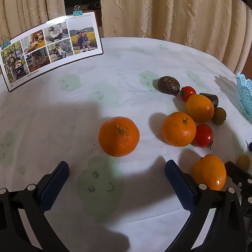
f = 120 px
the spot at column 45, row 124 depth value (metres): 0.140
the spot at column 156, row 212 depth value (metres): 0.087
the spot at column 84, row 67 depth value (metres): 0.240
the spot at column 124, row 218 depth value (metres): 0.083
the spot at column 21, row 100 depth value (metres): 0.175
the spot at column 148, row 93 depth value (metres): 0.183
